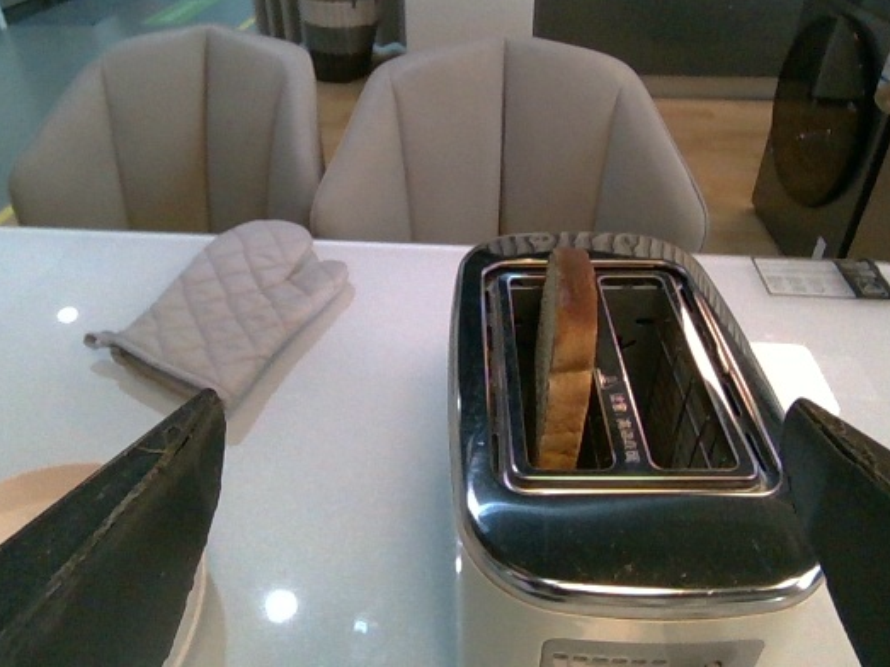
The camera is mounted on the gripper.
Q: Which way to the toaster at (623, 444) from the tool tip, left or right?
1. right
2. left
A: 1
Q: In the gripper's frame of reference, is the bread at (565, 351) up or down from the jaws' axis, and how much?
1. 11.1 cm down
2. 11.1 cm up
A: 1
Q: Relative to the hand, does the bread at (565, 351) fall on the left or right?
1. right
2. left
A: 1
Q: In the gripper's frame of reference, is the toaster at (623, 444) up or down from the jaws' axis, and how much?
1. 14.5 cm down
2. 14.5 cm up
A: 1
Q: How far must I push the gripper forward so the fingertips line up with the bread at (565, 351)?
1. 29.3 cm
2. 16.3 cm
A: 2
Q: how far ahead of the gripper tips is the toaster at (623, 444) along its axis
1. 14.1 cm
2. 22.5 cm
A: 1
